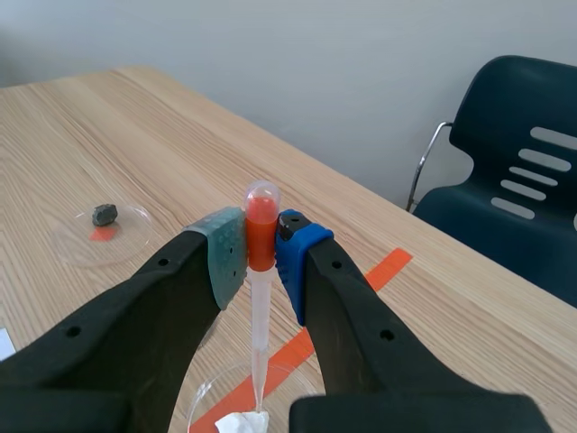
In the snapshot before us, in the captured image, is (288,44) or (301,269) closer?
(301,269)

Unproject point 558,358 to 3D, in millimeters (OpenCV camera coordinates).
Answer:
(229, 124, 301)

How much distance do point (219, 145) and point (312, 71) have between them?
20.39 inches

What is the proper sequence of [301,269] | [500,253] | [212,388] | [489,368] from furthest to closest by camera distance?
[500,253], [489,368], [212,388], [301,269]

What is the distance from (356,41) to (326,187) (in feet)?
1.857

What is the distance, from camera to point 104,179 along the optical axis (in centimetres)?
43.0

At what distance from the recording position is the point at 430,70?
85.7 cm

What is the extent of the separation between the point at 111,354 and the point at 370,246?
342 millimetres

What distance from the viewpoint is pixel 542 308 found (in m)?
0.341

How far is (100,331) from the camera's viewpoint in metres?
0.061

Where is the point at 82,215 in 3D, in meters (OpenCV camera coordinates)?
(-0.229, 0.000, 0.378)

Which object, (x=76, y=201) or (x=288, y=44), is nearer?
(x=76, y=201)

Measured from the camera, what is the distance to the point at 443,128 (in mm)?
901

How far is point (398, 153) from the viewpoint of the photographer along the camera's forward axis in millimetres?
1011

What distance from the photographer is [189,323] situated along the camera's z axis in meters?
0.089

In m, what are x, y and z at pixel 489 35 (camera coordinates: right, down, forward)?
(0.437, -0.402, 0.780)

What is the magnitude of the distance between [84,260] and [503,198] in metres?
0.970

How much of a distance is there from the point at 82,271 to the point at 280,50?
30.01 inches

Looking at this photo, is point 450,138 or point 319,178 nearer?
point 319,178

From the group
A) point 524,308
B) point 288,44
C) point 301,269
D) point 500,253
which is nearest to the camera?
point 301,269

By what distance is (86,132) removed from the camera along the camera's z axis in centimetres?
50.8

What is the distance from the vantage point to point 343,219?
41.3 centimetres

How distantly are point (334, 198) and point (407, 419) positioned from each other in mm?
404
